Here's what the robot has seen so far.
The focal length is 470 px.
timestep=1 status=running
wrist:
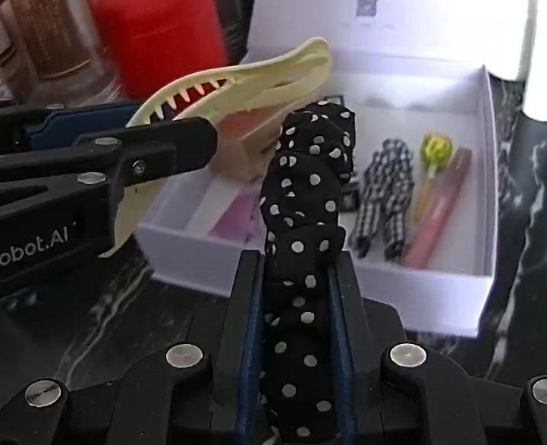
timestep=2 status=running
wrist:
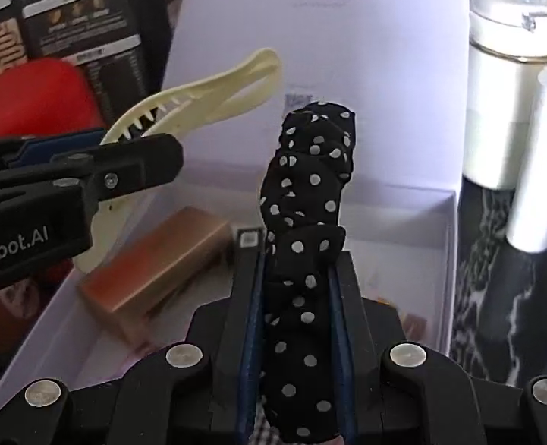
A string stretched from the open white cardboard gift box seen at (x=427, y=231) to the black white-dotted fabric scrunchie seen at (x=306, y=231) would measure twenty-one centimetres.
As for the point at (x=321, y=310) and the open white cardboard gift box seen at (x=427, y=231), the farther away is the open white cardboard gift box seen at (x=427, y=231).
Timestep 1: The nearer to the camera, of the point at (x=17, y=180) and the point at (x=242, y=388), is the point at (x=242, y=388).
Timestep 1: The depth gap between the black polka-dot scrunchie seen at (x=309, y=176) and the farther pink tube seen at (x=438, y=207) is nineteen centimetres.
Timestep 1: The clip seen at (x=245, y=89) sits seventeen centimetres from the camera.
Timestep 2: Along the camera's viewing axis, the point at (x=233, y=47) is thirty-two centimetres out.
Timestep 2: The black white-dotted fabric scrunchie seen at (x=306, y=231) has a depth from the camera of twelve centimetres.
